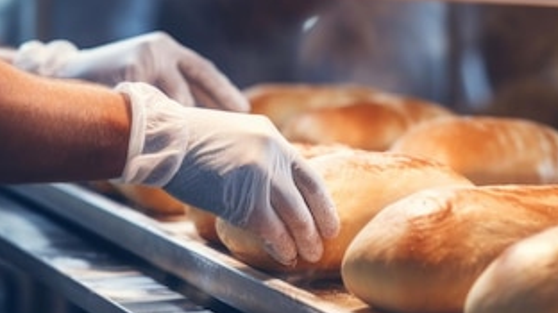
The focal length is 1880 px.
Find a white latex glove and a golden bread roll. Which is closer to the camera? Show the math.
White latex glove: at (136, 68), depth ≈ 150.4 cm
Golden bread roll: at (453, 242), depth ≈ 117.9 cm
Compare the depths: 117.9 < 150.4
Closer: golden bread roll
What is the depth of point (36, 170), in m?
1.180
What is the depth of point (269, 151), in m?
1.235
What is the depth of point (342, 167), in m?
1.355
